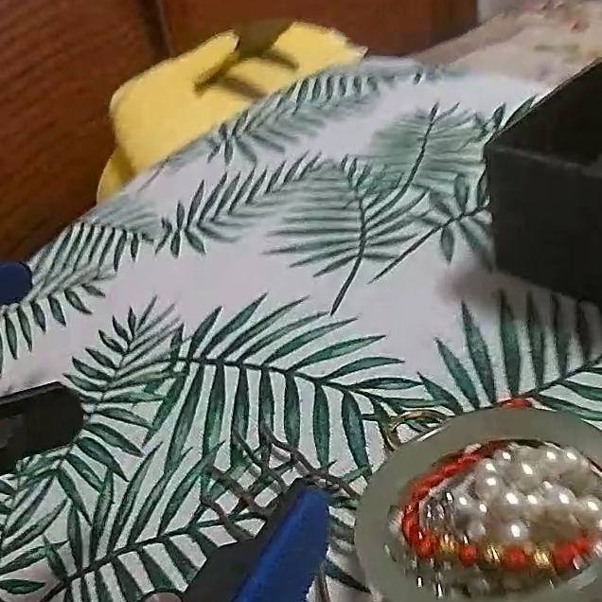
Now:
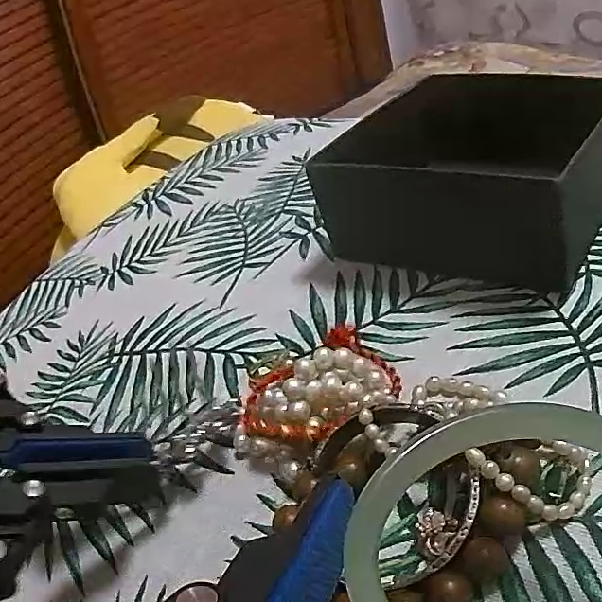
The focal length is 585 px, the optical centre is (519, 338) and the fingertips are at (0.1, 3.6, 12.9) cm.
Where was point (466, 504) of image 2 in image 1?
out of view
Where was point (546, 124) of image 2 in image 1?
out of view
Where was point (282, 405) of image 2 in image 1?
[480, 522]
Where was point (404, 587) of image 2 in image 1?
out of view
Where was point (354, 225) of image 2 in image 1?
[540, 239]
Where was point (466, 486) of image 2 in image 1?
out of view
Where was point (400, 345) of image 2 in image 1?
out of view
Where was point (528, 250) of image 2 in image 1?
out of view
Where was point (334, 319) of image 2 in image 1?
[503, 365]
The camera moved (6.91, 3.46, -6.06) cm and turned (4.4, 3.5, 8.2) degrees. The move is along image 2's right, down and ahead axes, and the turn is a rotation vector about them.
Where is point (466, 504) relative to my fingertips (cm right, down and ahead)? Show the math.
Match in image 1: out of view, so can't triangulate
Depth by eye ≈ 16.5 cm
Right of the camera ≈ -1.6 cm
Down from the camera ≈ 4.9 cm
From the fingertips = (right, down, depth) − fingertips = (-1.6, 4.9, 16.5) − (0.1, 3.6, 12.9) = (-1.7, 1.3, 3.6) cm
Between the fingers? no
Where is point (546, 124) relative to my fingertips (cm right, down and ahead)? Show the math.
Match in image 1: out of view, so can't triangulate
Depth by eye ≈ 32.5 cm
Right of the camera ≈ 1.6 cm
Down from the camera ≈ -12.5 cm
From the fingertips = (right, down, depth) − fingertips = (1.6, -12.5, 32.5) − (0.1, 3.6, 12.9) = (1.5, -16.1, 19.6) cm
Between the fingers? no
